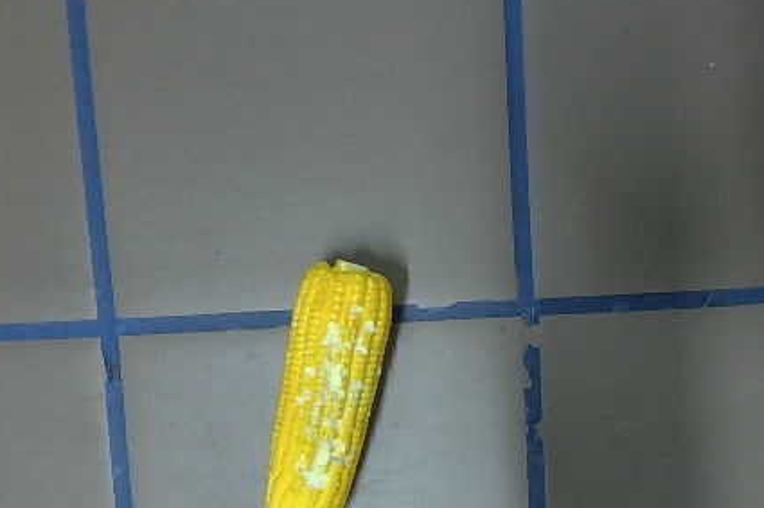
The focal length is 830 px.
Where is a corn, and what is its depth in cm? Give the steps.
Position in the image: (342, 316)
Edge pixels: (276, 416), (364, 434)
Apparent span = sqrt((364 - 276)^2 + (434 - 416)^2) = 90 px
Physical span: about 4.7 cm
Distance = focal length * physical span / apparent span = 830 * 4.7 / 90 = 43.3 cm
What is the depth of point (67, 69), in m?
0.459
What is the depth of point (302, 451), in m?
0.437
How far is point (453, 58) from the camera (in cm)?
46.2
